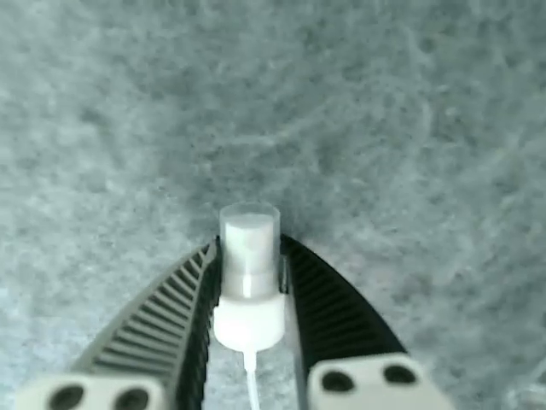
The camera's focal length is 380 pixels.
Say the depth of the surface at column 359, row 370.
[A] 8 centimetres
[B] 4 centimetres
[C] 22 centimetres
[D] 13 centimetres
Answer: A
Range to the surface at column 519, row 396?
[A] 83 centimetres
[B] 17 centimetres
[C] 29 centimetres
[D] 49 centimetres
Answer: B
Between the surface at column 465, row 309 and the surface at column 469, row 169, what's closest to the camera?
[A] the surface at column 465, row 309
[B] the surface at column 469, row 169
Answer: B
How far off is the surface at column 491, row 138 from whoever took this picture?
[A] 7 centimetres
[B] 12 centimetres
Answer: B
How far does the camera sit from the surface at column 246, row 310?
[A] 5 centimetres
[B] 8 centimetres
[C] 12 centimetres
[D] 3 centimetres
Answer: C
How far away from the viewer does the surface at column 212, row 108 sit?
[A] 11 centimetres
[B] 6 centimetres
Answer: A
